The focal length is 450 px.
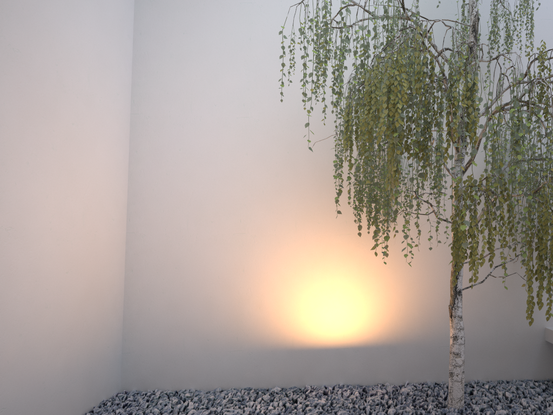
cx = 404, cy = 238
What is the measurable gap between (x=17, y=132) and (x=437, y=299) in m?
2.74

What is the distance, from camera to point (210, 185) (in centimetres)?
340

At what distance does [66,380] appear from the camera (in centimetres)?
268

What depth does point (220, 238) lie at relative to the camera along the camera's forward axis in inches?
134

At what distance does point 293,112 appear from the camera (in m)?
3.47

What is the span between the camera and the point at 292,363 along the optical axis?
11.2 ft

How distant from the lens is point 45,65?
95.9 inches

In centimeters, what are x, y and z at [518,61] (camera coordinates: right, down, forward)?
(90, -142, 367)

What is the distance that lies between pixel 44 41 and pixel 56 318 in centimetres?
151

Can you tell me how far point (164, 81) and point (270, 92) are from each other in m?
0.78

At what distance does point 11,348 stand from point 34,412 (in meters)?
0.42

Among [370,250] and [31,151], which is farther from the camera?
[370,250]

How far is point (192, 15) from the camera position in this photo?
341 cm

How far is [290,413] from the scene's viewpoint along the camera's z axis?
114 inches

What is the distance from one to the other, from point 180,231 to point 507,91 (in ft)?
8.96

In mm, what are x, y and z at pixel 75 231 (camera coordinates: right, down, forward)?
(-1980, -43, 2735)

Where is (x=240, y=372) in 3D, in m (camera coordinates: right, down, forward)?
(-1.20, 1.00, 3.39)

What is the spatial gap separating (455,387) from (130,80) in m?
3.23

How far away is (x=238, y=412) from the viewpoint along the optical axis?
286 cm

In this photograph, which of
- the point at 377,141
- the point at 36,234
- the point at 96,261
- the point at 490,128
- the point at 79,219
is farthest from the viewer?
the point at 96,261

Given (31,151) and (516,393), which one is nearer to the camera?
(31,151)

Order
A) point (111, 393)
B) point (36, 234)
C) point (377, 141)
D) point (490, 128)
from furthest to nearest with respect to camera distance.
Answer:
1. point (111, 393)
2. point (36, 234)
3. point (490, 128)
4. point (377, 141)

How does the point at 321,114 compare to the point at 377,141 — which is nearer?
the point at 377,141
